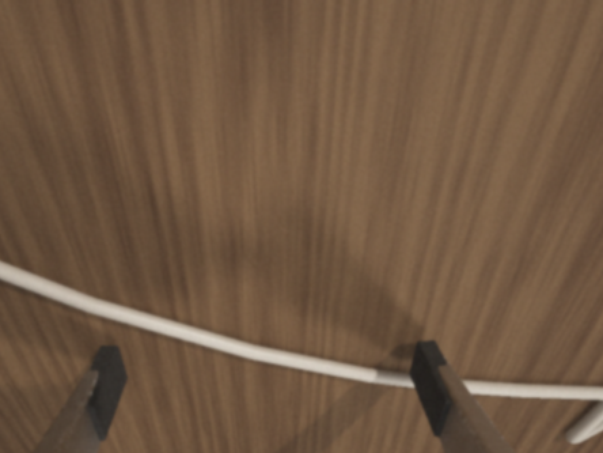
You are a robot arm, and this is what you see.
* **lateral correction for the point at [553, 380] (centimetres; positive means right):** 12
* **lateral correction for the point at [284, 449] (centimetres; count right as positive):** 1
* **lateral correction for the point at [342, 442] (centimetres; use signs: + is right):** 4
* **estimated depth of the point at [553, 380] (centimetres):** 17
